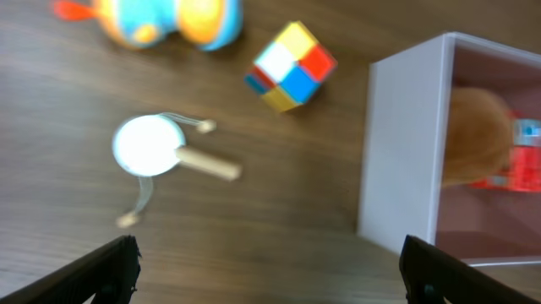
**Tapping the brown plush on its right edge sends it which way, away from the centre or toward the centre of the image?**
toward the centre

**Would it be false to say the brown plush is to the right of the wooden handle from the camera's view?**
no

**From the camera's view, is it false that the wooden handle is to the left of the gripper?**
no

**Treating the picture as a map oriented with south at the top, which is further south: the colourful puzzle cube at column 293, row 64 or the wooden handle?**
the colourful puzzle cube

